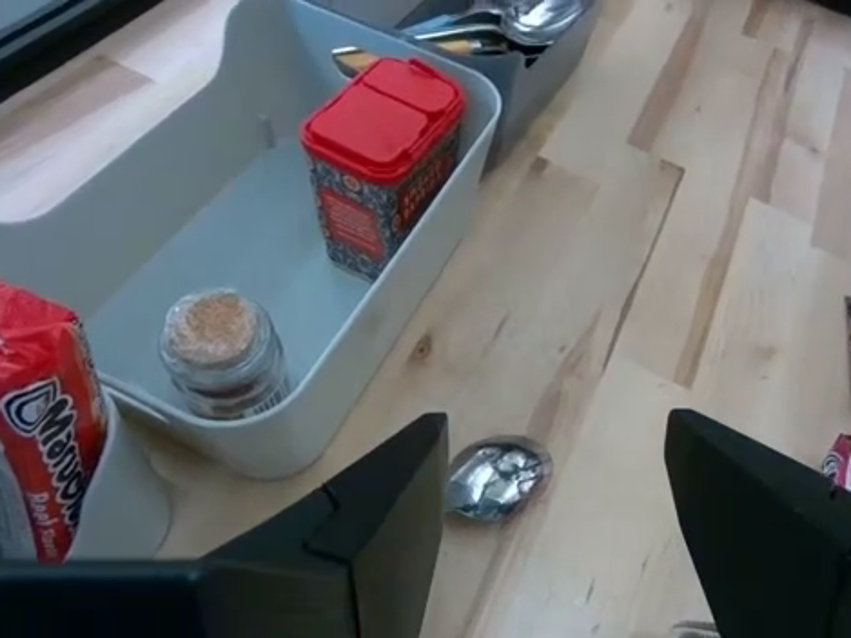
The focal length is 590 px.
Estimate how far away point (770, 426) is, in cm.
29.0
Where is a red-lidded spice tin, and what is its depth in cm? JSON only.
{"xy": [372, 164], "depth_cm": 22.6}
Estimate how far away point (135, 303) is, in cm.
26.9
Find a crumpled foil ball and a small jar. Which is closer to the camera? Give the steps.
Crumpled foil ball: at (498, 481), depth ≈ 25.0 cm
Small jar: at (218, 345), depth ≈ 20.0 cm
Compare the depths: 20.0 < 25.0
Closer to the camera: small jar
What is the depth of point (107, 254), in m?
0.255
